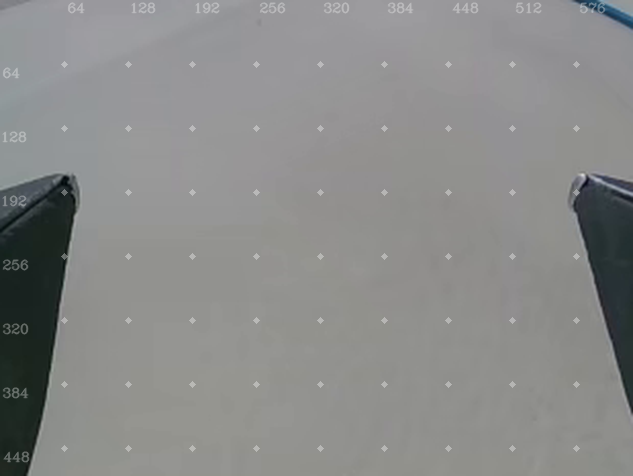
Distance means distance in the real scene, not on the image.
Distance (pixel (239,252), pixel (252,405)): 0.051 metres
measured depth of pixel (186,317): 0.193 metres
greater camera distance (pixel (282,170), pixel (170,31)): Pixel (170,31)
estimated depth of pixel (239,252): 0.217 metres
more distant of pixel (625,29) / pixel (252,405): Pixel (625,29)
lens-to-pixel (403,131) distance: 0.286 metres
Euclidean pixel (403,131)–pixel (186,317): 0.124 metres
